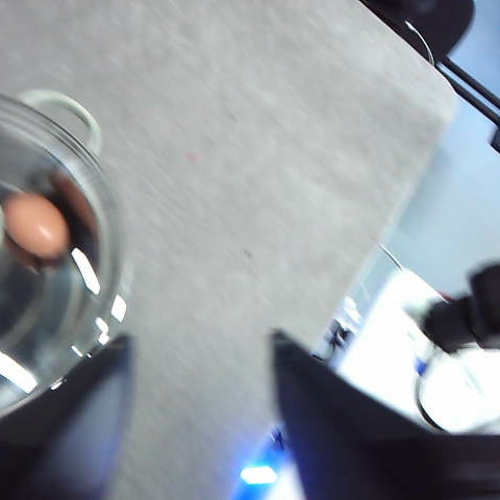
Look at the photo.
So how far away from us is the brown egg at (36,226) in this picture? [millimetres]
387
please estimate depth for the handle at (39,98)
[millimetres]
384
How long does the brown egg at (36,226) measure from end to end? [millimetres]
62
